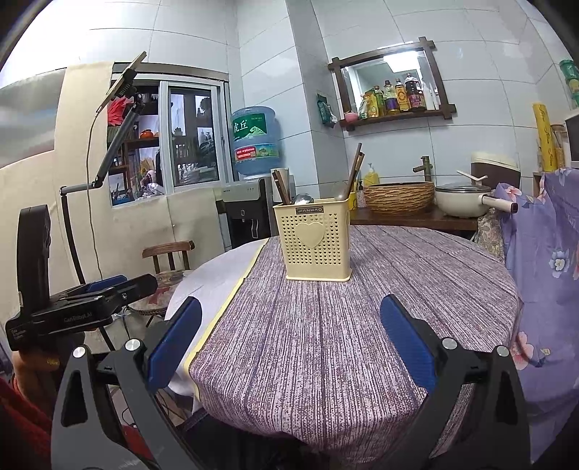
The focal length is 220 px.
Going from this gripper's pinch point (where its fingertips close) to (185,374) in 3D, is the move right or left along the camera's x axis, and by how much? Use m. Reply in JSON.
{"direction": "left", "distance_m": 0.131}

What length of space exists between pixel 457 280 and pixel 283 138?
1178mm

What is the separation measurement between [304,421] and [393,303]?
5.65 inches

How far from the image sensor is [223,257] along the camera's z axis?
0.665m

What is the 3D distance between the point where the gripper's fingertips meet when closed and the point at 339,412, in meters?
0.132

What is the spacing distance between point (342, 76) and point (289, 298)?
1525mm

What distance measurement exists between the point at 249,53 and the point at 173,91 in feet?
2.122

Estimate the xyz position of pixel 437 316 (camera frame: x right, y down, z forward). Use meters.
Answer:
(0.208, 0.116, 0.248)

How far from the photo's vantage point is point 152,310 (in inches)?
23.78

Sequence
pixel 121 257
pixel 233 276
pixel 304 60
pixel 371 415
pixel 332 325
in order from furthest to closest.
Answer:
pixel 304 60 > pixel 121 257 > pixel 233 276 > pixel 332 325 > pixel 371 415

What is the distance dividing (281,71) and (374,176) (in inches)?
34.88

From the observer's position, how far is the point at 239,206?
46.48 inches

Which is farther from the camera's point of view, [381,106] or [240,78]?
[240,78]

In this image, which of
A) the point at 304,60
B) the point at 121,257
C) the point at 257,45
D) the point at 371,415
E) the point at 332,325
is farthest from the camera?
the point at 257,45

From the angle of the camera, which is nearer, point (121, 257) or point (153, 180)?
point (121, 257)

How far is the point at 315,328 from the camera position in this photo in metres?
0.288

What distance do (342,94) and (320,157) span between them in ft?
1.872

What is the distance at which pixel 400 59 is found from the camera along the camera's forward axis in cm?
96.5

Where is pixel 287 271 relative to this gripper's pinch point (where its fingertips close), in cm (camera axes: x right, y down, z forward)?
(-0.6, 4.2, 33.4)

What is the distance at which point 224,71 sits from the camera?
119.2 centimetres

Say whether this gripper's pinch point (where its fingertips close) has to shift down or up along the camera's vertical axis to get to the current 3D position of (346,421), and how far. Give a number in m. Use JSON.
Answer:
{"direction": "down", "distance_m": 0.126}

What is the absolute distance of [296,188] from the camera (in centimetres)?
126.9

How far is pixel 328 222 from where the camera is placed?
1.304 ft

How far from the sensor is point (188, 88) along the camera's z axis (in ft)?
3.449

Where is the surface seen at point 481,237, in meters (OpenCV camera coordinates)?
(0.769, 0.016, 0.648)

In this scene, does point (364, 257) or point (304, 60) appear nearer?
point (364, 257)

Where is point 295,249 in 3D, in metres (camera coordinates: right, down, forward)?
(0.011, 0.031, 0.440)
